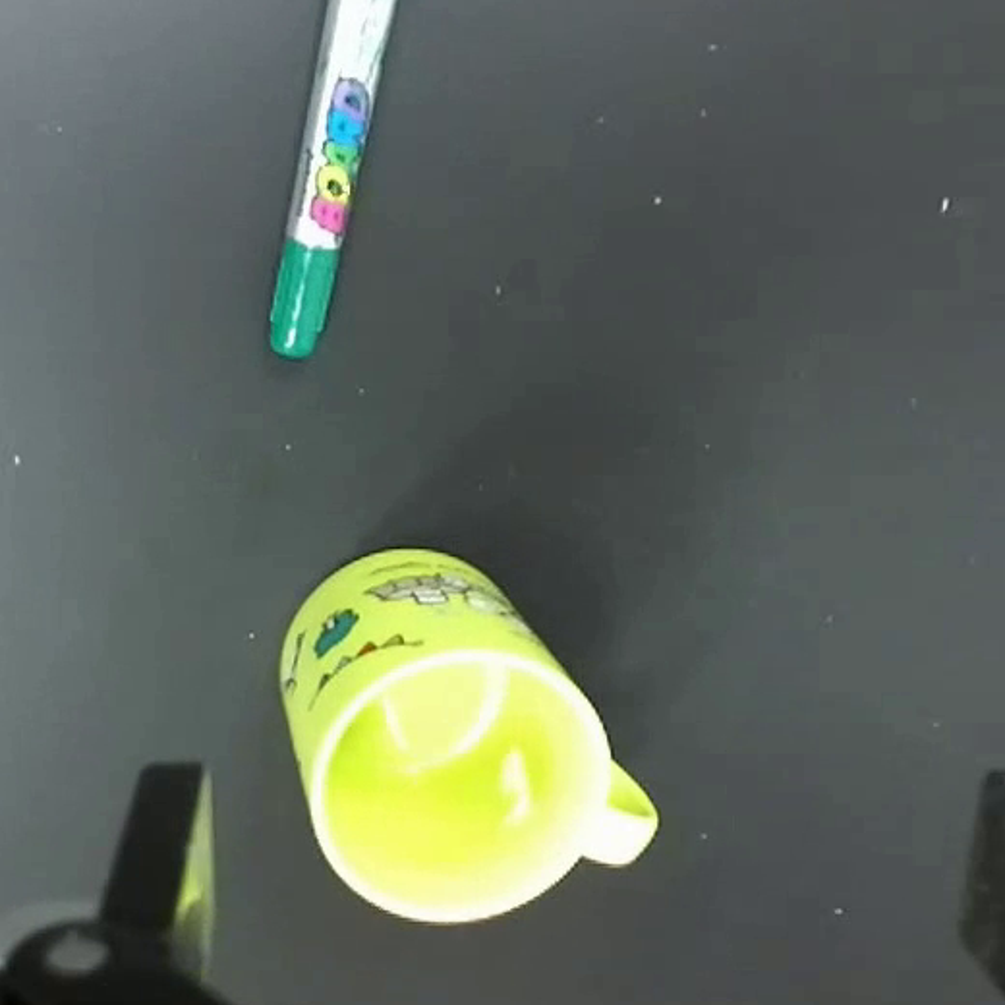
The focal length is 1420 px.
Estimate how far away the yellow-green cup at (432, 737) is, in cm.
44.5
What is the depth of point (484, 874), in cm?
43.4
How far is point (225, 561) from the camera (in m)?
0.466
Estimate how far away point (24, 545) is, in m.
0.455
